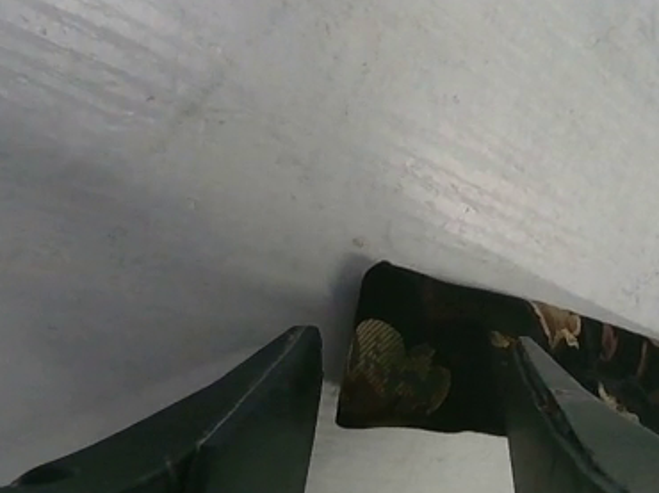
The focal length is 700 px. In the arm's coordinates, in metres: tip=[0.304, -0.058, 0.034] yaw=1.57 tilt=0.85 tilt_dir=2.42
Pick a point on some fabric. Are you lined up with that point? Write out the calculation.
Fabric: at (428, 340)
Spot straight below the gripper: (375, 328)
Offset right in the image ≈ 0.014 m
Offset up in the image ≈ -0.006 m
Image right, in the arm's axes = (cos(yaw), sin(yaw)) = (cos(1.57), sin(1.57)) = (0.001, 1.000)
Image up, in the arm's axes = (-sin(yaw), cos(yaw)) = (-1.000, 0.001)
Move = offset right · image right + offset up · image up = 0.014 · (0.001, 1.000) + (-0.006) · (-1.000, 0.001) = (0.006, 0.014) m
Goal = tip + move = (0.304, -0.058) + (0.006, 0.014) = (0.310, -0.044) m
Length of the move = √(0.006² + 0.014²) = 0.015 m
Lined up (within 0.02 m)? 0.015 < 0.02, so yes
